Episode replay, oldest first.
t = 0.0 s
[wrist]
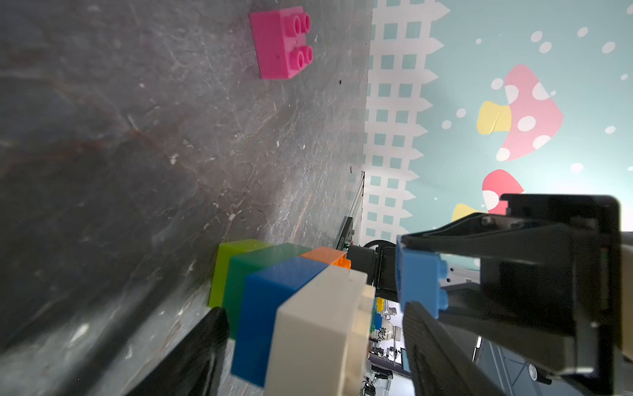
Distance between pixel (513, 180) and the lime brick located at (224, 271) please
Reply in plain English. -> Between pixel (513, 180) and the lime brick located at (224, 271), the distance is 69.5 cm.
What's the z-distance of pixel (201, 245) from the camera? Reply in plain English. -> In camera coordinates, pixel (201, 245) has a depth of 11.3 cm.
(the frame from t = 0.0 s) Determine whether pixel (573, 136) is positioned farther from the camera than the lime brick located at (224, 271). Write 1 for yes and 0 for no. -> 1
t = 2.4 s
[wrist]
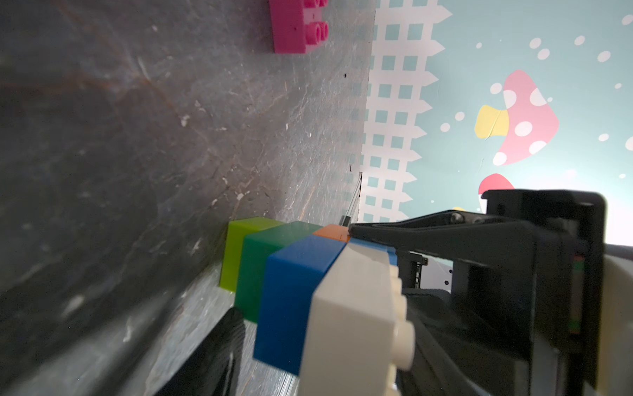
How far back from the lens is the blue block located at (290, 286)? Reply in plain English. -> In camera coordinates, the blue block located at (290, 286) has a depth of 8.8 cm.
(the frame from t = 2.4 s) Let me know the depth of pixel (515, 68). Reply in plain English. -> As far as I can tell, pixel (515, 68) is 48.8 cm from the camera.
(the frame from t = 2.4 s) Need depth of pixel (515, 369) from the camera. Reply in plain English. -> The camera sees pixel (515, 369) at a depth of 10.7 cm.
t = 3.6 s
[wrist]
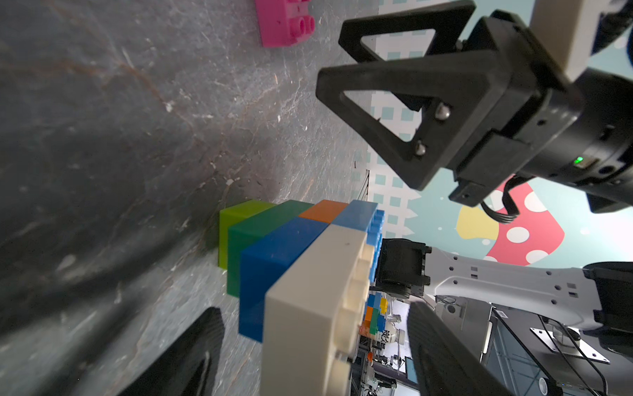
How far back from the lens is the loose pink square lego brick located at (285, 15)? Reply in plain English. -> The camera sees the loose pink square lego brick located at (285, 15) at a depth of 12.8 cm.
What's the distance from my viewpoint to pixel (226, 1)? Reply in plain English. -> Pixel (226, 1) has a depth from the camera of 10.8 cm.
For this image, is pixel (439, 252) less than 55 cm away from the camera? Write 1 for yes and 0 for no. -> 1
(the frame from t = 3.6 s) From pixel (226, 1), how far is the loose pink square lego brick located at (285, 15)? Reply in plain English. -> A straight line from pixel (226, 1) to the loose pink square lego brick located at (285, 15) would be 3.4 cm long.
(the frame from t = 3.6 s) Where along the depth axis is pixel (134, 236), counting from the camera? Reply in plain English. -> The depth of pixel (134, 236) is 8.6 cm.
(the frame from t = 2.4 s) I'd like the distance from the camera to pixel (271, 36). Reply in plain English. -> Along the camera's viewing axis, pixel (271, 36) is 12.6 cm out.
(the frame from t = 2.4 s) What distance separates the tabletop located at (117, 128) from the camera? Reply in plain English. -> The distance between the lens and the tabletop located at (117, 128) is 6.2 cm.
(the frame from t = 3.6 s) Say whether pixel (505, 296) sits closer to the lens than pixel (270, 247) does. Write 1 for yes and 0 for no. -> 0
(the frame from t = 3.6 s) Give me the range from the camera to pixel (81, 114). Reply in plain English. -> The camera is separated from pixel (81, 114) by 6.6 cm.
